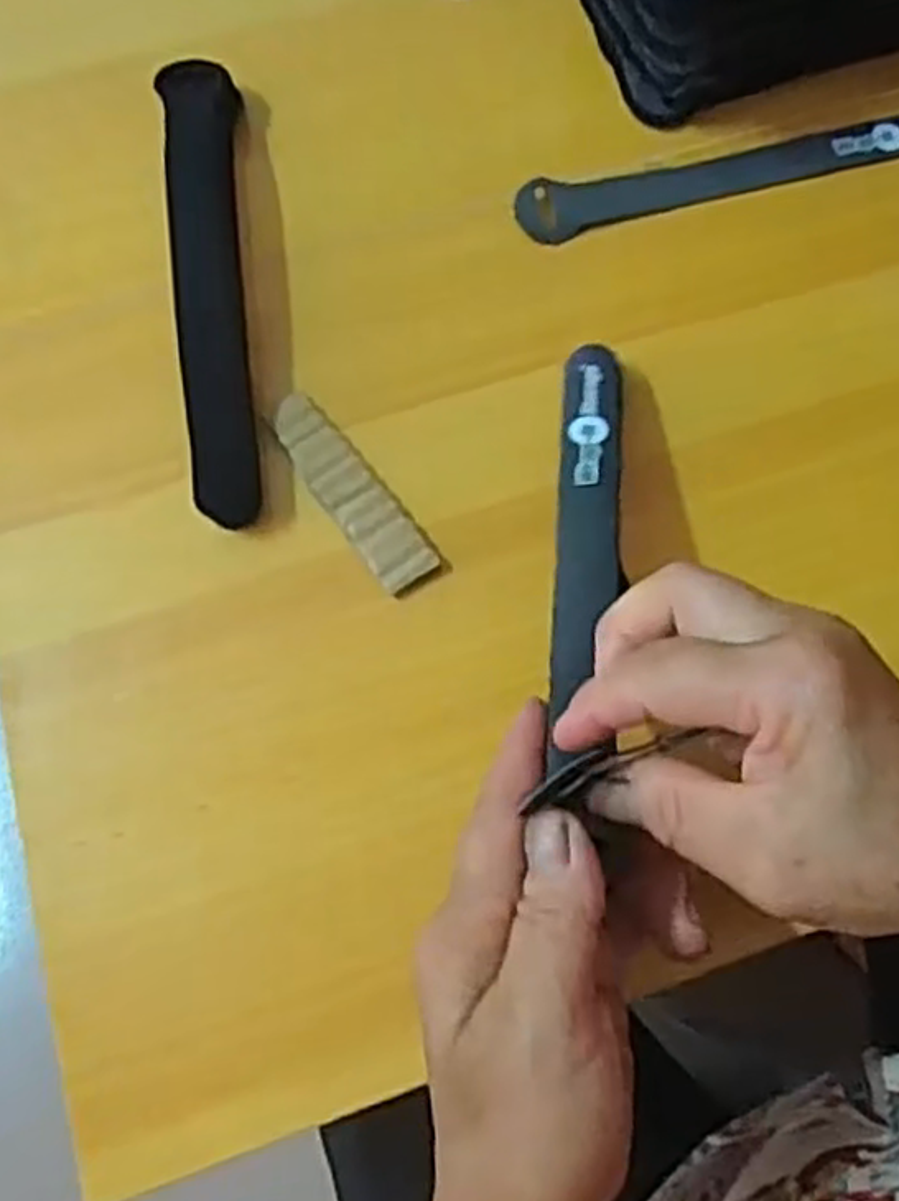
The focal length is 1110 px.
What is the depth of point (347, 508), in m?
0.39
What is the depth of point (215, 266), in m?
0.41
